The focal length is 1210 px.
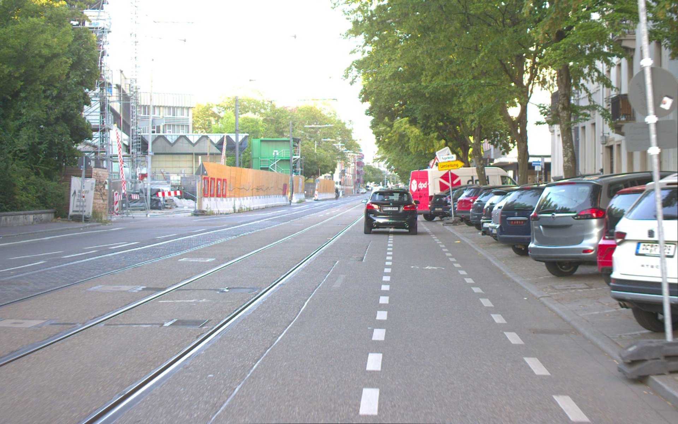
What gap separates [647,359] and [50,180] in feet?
150

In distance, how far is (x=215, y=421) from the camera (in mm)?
7508

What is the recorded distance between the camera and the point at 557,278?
1937 cm

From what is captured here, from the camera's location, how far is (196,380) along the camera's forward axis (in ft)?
29.8

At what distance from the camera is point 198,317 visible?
13285mm

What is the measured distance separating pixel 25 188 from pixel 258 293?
117 ft

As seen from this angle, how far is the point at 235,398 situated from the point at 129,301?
6.83m

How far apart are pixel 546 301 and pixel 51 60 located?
2953 centimetres

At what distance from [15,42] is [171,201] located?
1062 inches

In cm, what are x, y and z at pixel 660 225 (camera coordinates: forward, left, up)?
(1127, -302, -16)

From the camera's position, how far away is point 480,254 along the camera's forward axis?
2673 cm

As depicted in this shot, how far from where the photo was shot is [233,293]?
1630 centimetres

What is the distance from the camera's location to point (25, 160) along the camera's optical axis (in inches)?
2020

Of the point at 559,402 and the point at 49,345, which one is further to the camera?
the point at 49,345

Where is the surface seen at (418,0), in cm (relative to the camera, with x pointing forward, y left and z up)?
(4040, -274, 686)

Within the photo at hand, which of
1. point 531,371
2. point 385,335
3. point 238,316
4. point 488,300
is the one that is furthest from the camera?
point 488,300

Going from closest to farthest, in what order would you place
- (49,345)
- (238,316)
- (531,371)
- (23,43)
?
(531,371), (49,345), (238,316), (23,43)

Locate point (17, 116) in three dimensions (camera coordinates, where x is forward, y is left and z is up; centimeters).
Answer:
(4748, 1254, 355)

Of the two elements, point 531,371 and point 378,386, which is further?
point 531,371

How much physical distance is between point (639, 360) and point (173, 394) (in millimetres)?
3705

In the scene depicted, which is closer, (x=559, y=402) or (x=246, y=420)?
(x=246, y=420)

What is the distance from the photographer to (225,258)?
23.9 metres

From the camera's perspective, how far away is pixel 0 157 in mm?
48770
